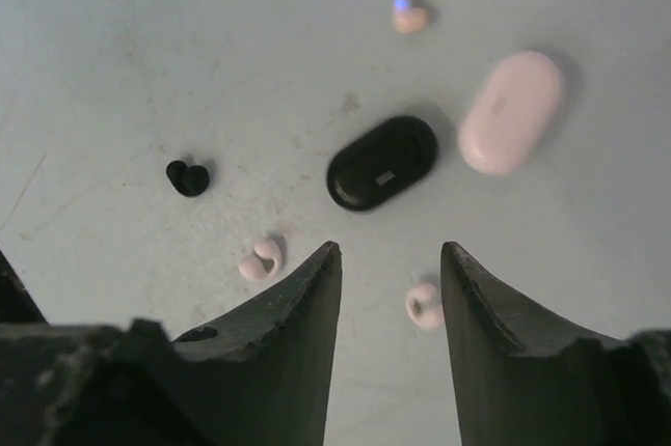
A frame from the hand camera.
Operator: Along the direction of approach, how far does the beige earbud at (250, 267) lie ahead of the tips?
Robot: 2.3 inches
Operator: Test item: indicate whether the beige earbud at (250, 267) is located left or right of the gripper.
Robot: left
